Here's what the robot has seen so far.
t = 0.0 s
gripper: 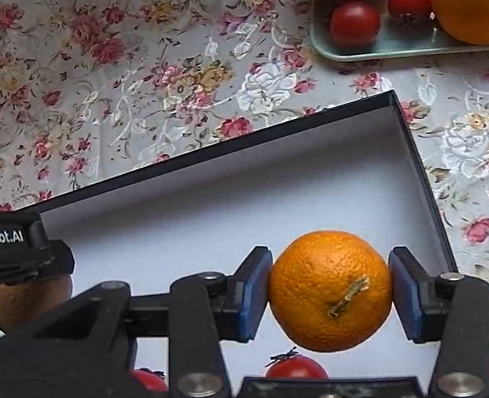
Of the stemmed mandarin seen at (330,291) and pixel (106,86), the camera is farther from pixel (106,86).
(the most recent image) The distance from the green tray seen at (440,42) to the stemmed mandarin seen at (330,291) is 22.4 centimetres.
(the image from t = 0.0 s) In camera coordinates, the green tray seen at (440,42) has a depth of 26.6 centimetres.
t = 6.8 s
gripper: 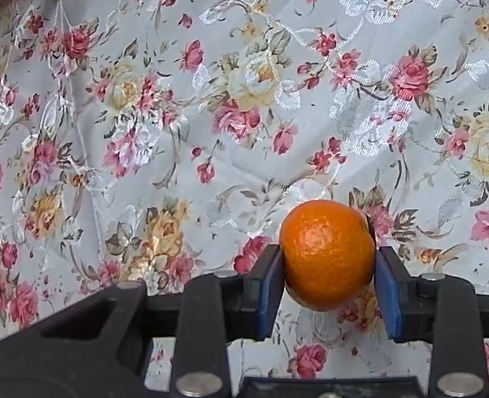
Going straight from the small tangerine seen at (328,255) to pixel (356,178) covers 8.0 centimetres.
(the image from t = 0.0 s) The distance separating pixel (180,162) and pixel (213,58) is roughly 12.1 centimetres.
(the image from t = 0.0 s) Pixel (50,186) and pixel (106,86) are 10.0 centimetres apart.
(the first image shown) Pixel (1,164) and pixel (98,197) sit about 17.0 centimetres from each other.
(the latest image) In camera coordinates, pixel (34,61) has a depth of 27.0 centimetres.
